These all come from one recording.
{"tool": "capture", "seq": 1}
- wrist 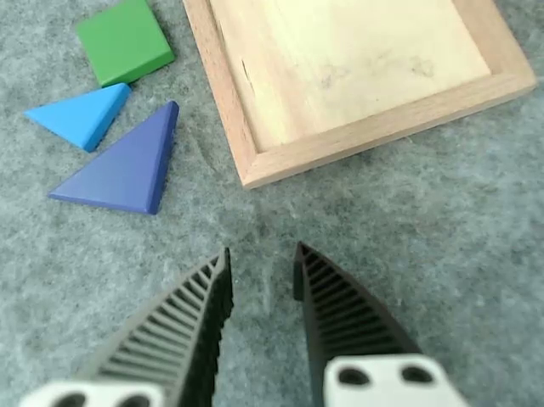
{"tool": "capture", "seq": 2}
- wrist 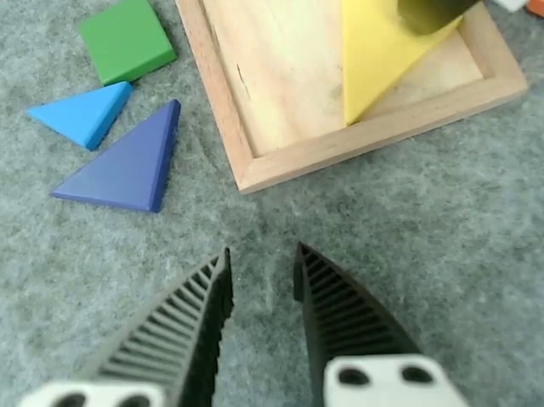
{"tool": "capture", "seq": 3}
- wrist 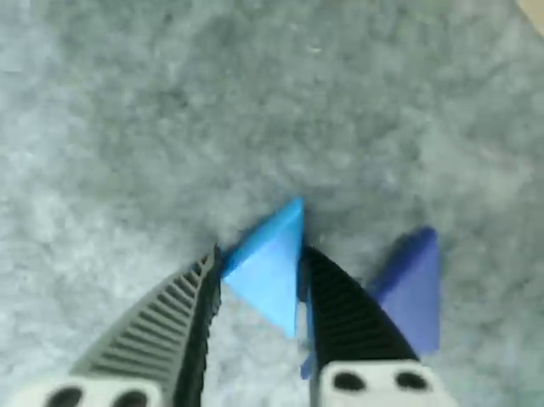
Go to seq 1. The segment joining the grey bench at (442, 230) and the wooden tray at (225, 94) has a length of 9.4 cm.
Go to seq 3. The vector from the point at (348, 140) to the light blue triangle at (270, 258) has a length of 4.0 cm.
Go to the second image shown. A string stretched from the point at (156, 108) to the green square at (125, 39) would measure 3.1 cm.
